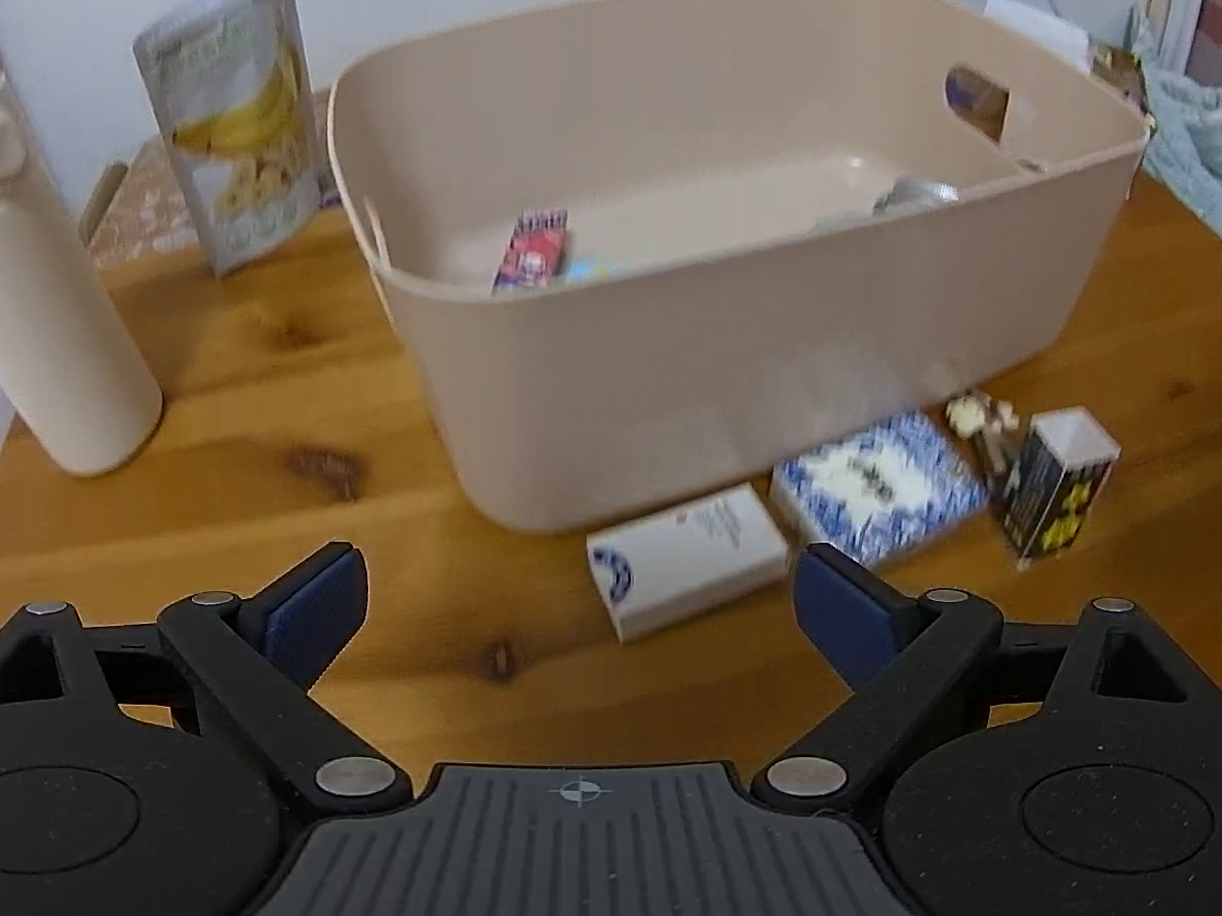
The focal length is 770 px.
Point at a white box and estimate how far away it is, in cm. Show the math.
Position in the image: (666, 567)
Edge pixels: (600, 592), (773, 522)
Size in pixels = sqrt((773 - 600)^2 + (592 - 522)^2) = 187 px
Actual size: about 6.1 cm
Depth = focal length * actual size / size in pixels = 770 * 6.1 / 187 = 25.1 cm
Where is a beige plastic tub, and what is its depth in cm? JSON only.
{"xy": [695, 127], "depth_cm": 38.0}
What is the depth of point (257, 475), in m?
0.293
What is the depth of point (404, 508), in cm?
27.7
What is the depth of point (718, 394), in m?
0.217
